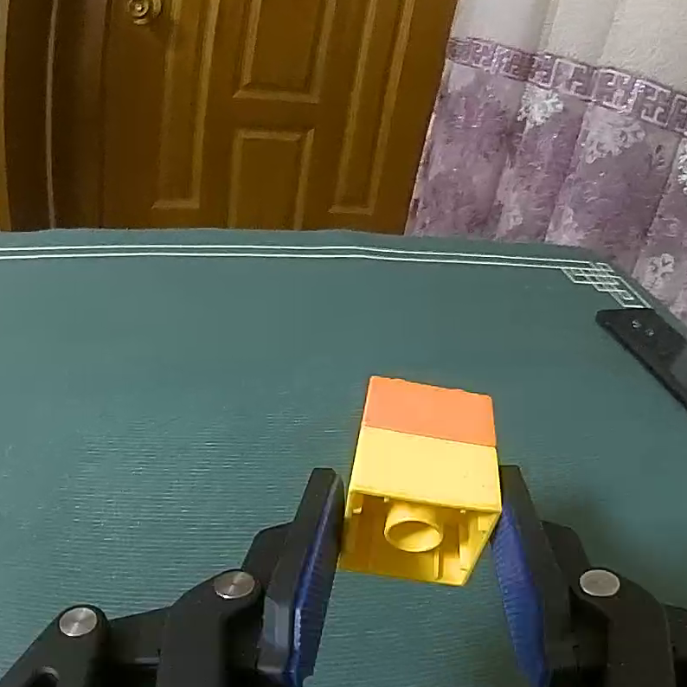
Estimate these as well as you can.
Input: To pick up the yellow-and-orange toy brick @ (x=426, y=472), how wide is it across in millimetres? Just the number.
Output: 32
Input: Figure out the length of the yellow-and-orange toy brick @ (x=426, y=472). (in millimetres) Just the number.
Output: 48
